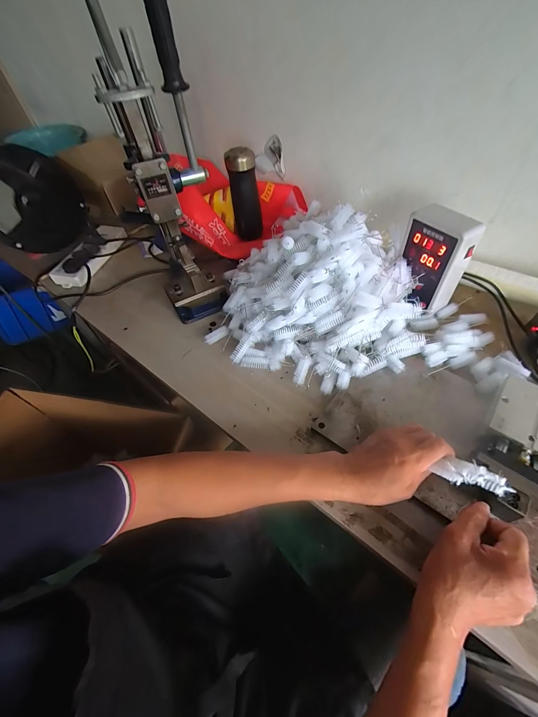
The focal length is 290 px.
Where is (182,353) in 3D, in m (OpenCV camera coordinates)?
(-0.169, -0.007, 0.586)

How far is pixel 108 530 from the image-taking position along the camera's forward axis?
0.283 metres

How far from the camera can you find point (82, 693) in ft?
0.594

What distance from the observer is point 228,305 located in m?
0.595

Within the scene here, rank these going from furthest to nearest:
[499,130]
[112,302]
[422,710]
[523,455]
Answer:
[112,302], [499,130], [523,455], [422,710]

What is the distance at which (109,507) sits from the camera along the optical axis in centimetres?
29.0

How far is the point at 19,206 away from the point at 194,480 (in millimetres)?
814

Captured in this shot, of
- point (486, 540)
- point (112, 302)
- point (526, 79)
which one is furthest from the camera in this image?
point (112, 302)

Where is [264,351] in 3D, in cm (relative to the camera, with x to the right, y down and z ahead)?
(-0.6, -1.0, 53.2)

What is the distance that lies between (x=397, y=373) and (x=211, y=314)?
397 millimetres

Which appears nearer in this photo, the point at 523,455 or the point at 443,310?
the point at 523,455

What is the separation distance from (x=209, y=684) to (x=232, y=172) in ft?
2.981

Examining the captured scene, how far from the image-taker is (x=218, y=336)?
23.11 inches

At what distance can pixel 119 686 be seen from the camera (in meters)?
0.225

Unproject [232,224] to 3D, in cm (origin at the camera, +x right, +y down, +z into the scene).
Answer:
(-10.5, -39.4, 86.9)

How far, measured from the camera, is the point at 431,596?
0.884ft

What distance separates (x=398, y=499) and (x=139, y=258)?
81.9 centimetres

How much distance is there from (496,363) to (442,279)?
170mm

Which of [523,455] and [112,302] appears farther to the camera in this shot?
[112,302]

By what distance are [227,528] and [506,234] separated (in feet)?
2.629

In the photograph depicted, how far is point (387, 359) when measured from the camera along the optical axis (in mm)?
483

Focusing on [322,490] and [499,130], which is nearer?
[322,490]

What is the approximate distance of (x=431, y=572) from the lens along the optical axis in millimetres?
282
